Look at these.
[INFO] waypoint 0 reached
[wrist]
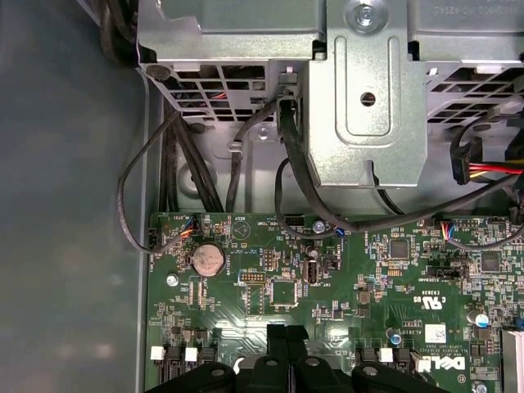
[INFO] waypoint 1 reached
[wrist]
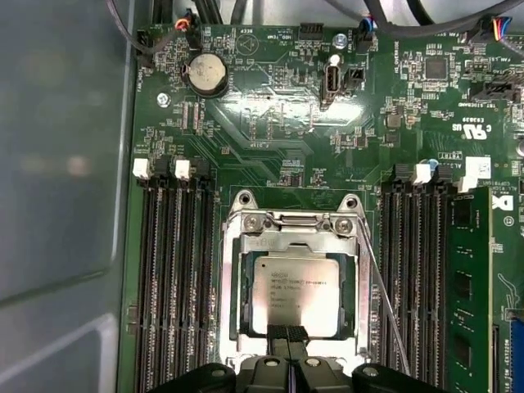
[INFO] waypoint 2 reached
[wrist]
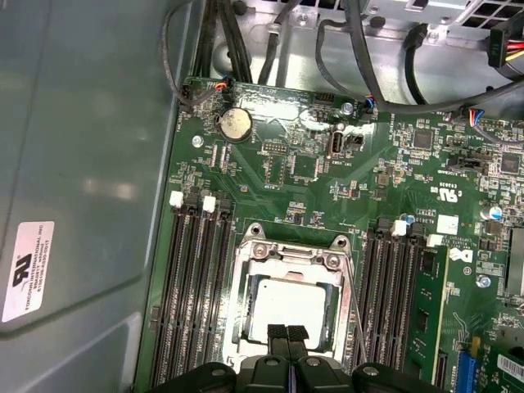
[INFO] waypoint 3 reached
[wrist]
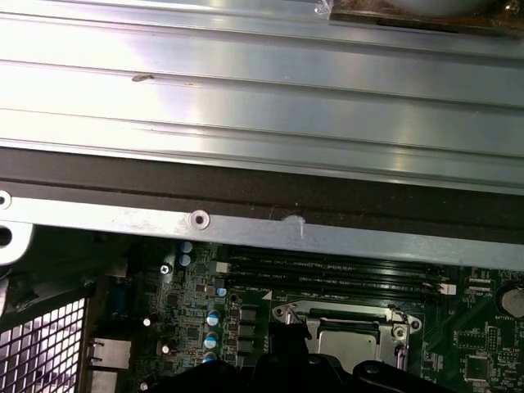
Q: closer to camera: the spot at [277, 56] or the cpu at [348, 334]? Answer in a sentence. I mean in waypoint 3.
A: Out of the spot at [277, 56] and the cpu at [348, 334], closest to the camera is the cpu at [348, 334].
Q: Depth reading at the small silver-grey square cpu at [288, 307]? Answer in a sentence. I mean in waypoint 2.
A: Along the camera's viewing axis, the small silver-grey square cpu at [288, 307] is 19.8cm out.
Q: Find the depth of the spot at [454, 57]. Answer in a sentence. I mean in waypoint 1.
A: The distance from the camera to the spot at [454, 57] comes out to 17.3cm.
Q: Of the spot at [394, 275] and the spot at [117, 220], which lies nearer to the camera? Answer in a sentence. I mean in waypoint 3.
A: For the spot at [394, 275] versus the spot at [117, 220], closer to the camera is the spot at [117, 220].
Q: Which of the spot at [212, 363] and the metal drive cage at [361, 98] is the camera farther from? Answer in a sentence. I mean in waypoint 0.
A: Between the metal drive cage at [361, 98] and the spot at [212, 363], the one that lies farther from the camera is the metal drive cage at [361, 98].
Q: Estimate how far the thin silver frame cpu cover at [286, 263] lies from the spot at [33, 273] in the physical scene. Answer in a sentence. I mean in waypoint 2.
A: The distance of the spot at [33, 273] from the thin silver frame cpu cover at [286, 263] is about 13.3cm.
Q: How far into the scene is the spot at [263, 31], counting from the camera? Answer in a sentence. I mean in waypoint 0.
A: The depth of the spot at [263, 31] is 13.5cm.
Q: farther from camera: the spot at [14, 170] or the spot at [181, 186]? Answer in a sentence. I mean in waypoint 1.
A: Given the spot at [14, 170] and the spot at [181, 186], the farther one from the lens is the spot at [181, 186].
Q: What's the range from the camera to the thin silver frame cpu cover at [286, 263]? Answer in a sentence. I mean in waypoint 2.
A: Relative to the camera, the thin silver frame cpu cover at [286, 263] sits at a depth of 20.1cm.
